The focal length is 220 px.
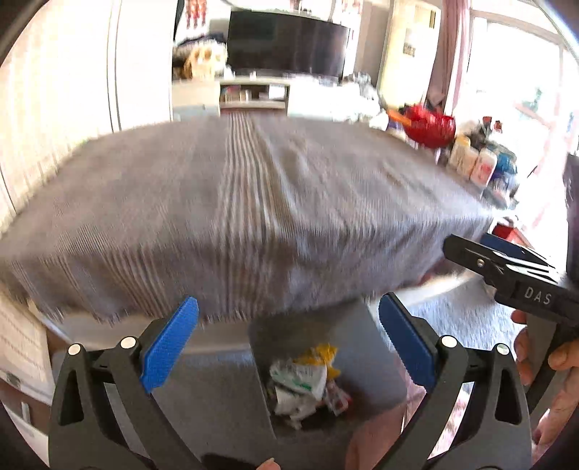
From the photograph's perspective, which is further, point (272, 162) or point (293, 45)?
point (293, 45)

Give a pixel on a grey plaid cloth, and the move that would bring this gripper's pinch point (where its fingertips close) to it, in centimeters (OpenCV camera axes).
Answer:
[253, 203], offset (-3.9, -6.8, 11.1)

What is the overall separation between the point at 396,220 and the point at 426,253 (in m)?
0.124

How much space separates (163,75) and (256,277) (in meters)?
1.126

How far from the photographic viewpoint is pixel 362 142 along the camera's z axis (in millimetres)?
484

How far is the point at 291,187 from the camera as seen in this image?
27.5 centimetres

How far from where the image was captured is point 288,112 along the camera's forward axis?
149.8cm

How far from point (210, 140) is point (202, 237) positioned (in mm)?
279

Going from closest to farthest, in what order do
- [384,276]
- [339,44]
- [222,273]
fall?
1. [222,273]
2. [384,276]
3. [339,44]

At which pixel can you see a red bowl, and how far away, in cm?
[431,127], 54.8 cm

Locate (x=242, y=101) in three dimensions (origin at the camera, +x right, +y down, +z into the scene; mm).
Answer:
(-358, -999, 1446)

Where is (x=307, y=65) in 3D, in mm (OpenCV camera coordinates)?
(151, -1485, 1569)

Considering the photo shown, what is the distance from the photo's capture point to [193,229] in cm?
20.0

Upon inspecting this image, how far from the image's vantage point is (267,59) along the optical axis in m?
1.467

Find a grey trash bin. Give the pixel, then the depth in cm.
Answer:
(362, 325), 32.2 cm

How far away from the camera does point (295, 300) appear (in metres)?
0.291

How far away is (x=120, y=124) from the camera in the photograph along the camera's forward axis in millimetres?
558

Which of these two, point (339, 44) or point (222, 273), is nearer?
point (222, 273)

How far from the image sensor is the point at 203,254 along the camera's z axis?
0.197 meters

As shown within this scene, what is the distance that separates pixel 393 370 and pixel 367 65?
97.03 inches
